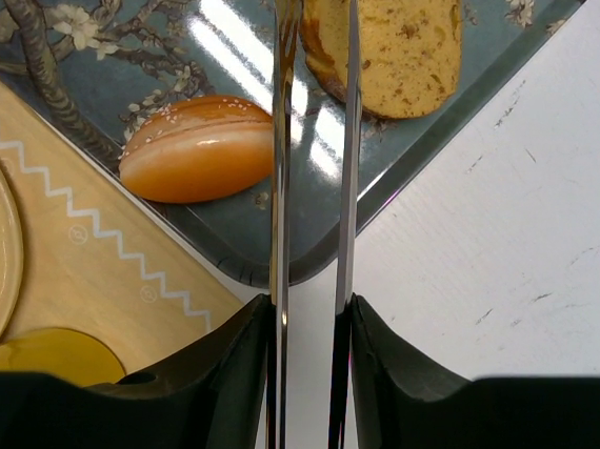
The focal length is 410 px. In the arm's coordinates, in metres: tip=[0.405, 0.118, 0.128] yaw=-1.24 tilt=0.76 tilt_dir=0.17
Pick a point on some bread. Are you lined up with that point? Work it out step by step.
Bread: at (204, 147)
Going straight down, the gripper lands at: (293, 261)
Gap right in the picture ≈ -0.043 m
Gap up in the picture ≈ 0.061 m
Picture right, in the arm's axes = (cos(yaw), sin(yaw)) = (cos(-1.24), sin(-1.24)) = (0.325, -0.946)
Picture up, in the arm's axes = (-sin(yaw), cos(yaw)) = (0.946, 0.325)
Move = gap right × picture right + gap up × picture up = -0.043 × (0.325, -0.946) + 0.061 × (0.946, 0.325) = (0.044, 0.061) m
New position = tip + move = (0.405, 0.118) + (0.044, 0.061) = (0.449, 0.179) m
Distance to move = √(0.044² + 0.061²) = 0.075 m
Lined up (within 0.02 m)? 0.075 ≥ 0.02, so no
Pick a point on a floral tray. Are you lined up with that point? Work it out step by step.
Floral tray: at (94, 63)
Going straight down, the gripper lands at: (293, 261)
Gap right in the picture ≈ -0.107 m
Gap up in the picture ≈ 0.110 m
Picture right, in the arm's axes = (cos(yaw), sin(yaw)) = (cos(-1.24), sin(-1.24)) = (0.325, -0.946)
Picture up, in the arm's axes = (-sin(yaw), cos(yaw)) = (0.946, 0.325)
Move = gap right × picture right + gap up × picture up = -0.107 × (0.325, -0.946) + 0.110 × (0.946, 0.325) = (0.069, 0.137) m
New position = tip + move = (0.405, 0.118) + (0.069, 0.137) = (0.474, 0.255) m
Distance to move = √(0.069² + 0.137²) = 0.153 m
Lined up (within 0.02 m)? 0.153 ≥ 0.02, so no
